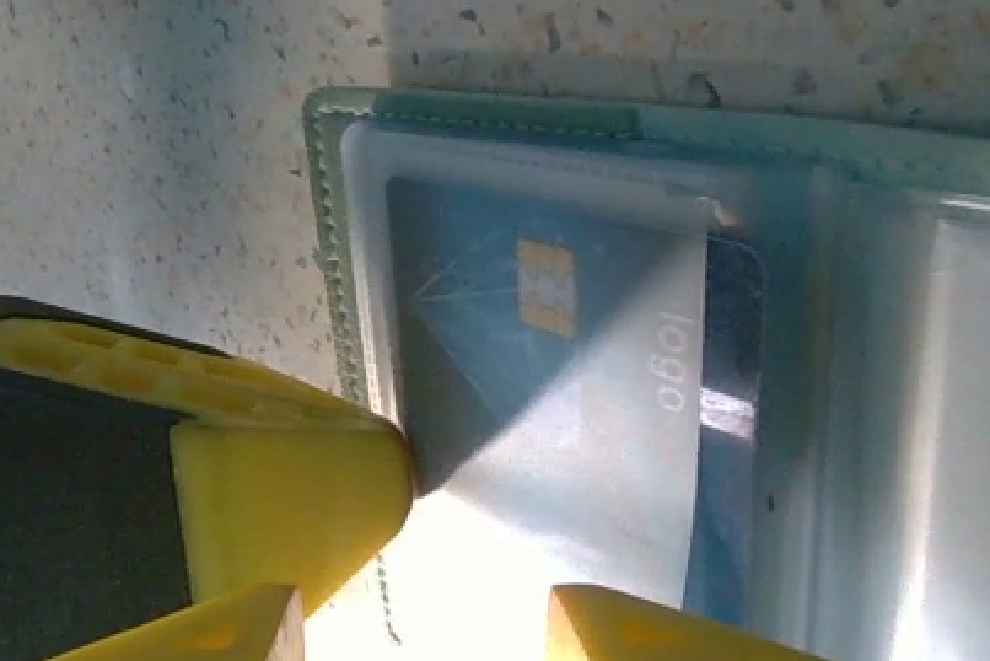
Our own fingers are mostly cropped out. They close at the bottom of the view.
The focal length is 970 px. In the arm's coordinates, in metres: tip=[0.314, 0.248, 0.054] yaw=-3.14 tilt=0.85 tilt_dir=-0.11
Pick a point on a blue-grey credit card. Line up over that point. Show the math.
Blue-grey credit card: at (566, 320)
Where the gripper would land: (629, 501)
Offset right in the picture ≈ -0.010 m
Offset up in the picture ≈ 0.020 m
Picture right, in the arm's axes = (cos(yaw), sin(yaw)) = (cos(-3.14), sin(-3.14)) = (-1.000, -0.002)
Picture up, in the arm's axes = (-sin(yaw), cos(yaw)) = (0.002, -1.000)
Move = offset right × picture right + offset up × picture up = -0.010 × (-1.000, -0.002) + 0.020 × (0.002, -1.000) = (0.010, -0.020) m
New position = tip + move = (0.314, 0.248) + (0.010, -0.020) = (0.324, 0.228) m
Length of the move = √(0.010² + (-0.020)²) = 0.022 m
Lined up to begin with (within 0.02 m)? 0.022 ≥ 0.02, so no
